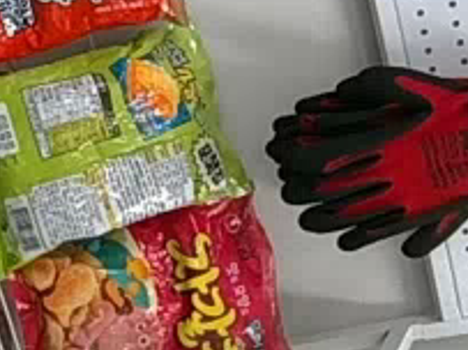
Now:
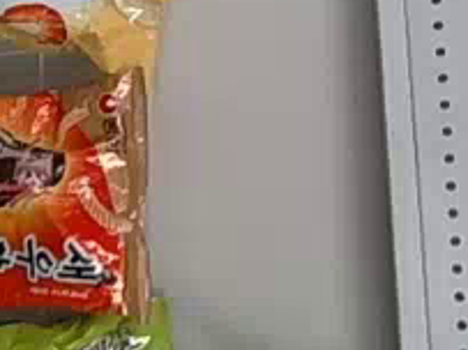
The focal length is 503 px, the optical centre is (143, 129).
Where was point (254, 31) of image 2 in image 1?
out of view
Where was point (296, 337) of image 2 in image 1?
[294, 13]
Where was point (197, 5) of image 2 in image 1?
out of view
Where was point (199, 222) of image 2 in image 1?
out of view
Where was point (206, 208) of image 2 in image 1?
out of view
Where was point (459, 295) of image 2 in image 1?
out of view
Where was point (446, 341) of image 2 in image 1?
out of view
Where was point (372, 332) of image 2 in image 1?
out of view
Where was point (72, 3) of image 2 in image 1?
out of view
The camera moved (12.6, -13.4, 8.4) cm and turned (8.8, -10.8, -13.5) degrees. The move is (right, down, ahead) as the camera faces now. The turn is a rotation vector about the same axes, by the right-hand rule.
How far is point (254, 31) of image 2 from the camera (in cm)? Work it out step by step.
Same point in image 1: out of view, so can't triangulate
Depth ~ 35.6 cm
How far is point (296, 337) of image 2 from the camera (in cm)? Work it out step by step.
Same point in image 1: (294, 13)
Lens distortion: small
With the camera's turn undone = (294, 13) rotated by (-8.8, 10.8, 13.5) degrees = (416, 138)
Parallax in y = 138 - 337 = -199 px
Pixels from centre = 138 - 129 = 9 px
Depth = (focal length * move down - pixels from centre * move ahead) / parallax = (503 * (-13.4) - 9 * 8.4) / (-199) = (-6740.2 - 75.6) / (-199) = -6815.8 / (-199) = 34.3 cm
